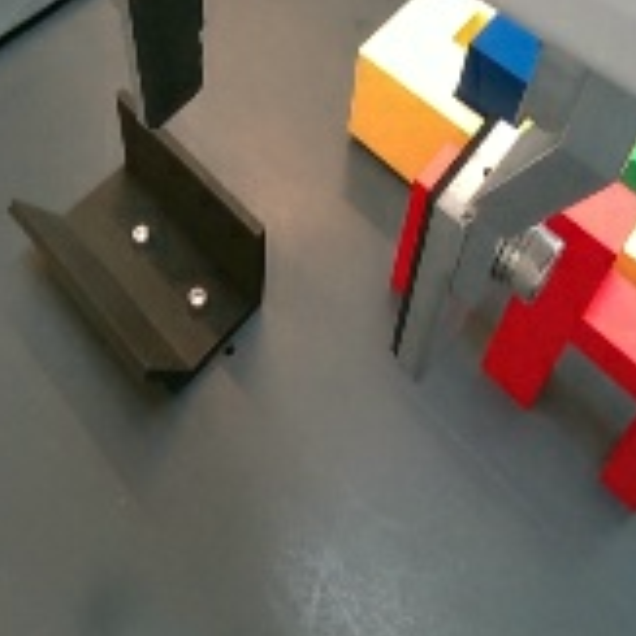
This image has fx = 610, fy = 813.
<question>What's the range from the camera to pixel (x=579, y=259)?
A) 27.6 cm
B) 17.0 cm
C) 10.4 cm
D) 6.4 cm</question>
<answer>A</answer>
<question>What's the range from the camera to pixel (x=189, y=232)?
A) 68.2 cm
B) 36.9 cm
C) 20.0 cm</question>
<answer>B</answer>
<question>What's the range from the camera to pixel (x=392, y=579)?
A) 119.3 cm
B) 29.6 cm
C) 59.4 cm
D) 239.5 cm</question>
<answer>B</answer>
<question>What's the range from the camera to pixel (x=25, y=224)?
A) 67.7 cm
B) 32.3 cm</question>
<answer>B</answer>
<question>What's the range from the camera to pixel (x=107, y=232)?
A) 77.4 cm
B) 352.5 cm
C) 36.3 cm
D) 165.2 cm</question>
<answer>C</answer>
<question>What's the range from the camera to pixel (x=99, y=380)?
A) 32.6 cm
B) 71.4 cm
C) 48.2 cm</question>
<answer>A</answer>
